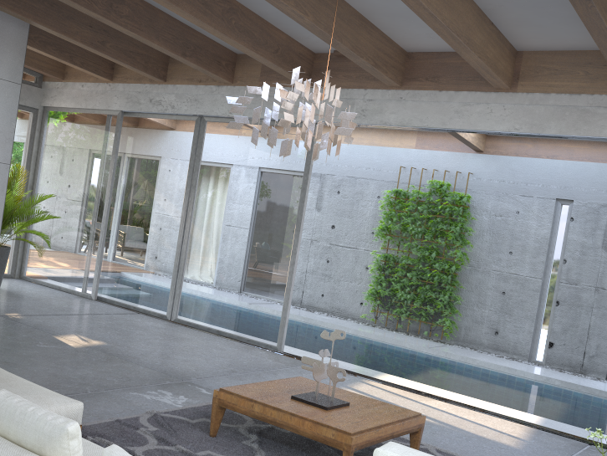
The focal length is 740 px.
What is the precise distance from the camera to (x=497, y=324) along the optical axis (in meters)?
11.5

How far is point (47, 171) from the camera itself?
11348 millimetres

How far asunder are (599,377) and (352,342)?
3.51 m

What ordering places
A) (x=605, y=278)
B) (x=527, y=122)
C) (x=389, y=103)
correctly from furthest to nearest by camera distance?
(x=605, y=278), (x=389, y=103), (x=527, y=122)

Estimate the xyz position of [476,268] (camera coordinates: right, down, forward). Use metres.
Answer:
(2.72, 0.64, 11.82)

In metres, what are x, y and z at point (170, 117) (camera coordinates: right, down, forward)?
(-1.80, -1.50, 10.05)

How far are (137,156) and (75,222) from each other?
4.85ft

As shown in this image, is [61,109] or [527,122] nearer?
[527,122]

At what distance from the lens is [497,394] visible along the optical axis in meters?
8.66

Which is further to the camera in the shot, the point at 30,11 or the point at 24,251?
the point at 24,251

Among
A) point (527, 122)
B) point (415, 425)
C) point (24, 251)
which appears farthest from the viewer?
point (24, 251)

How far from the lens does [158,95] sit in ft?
32.9

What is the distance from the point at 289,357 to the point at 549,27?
4407mm

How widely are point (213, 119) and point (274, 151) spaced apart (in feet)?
3.64

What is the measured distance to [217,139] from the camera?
9563 millimetres

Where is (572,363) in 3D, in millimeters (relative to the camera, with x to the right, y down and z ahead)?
(3894, 1968, 10901)

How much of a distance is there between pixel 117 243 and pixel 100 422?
19.0 ft

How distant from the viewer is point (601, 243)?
1082 cm

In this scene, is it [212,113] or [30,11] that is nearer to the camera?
[30,11]

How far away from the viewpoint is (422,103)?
7837 mm

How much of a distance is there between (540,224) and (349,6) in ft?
18.8

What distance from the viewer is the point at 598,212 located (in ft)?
35.7

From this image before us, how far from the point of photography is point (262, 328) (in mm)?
8920
